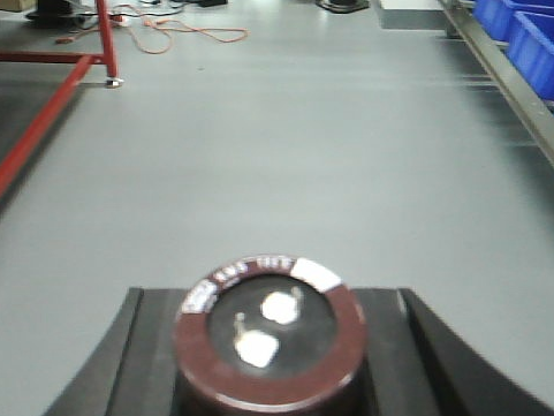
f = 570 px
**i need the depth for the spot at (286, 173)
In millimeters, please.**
About 2041 millimeters from the camera.

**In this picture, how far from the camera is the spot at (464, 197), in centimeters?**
I'd estimate 191.0 centimeters.

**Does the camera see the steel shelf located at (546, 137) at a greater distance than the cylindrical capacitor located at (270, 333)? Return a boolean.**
True

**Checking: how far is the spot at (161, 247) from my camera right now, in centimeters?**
About 174.7 centimeters.

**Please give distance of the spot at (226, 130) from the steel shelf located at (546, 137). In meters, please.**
My estimate is 1.192 meters.

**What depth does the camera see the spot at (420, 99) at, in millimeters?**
It's about 2462 millimeters away.

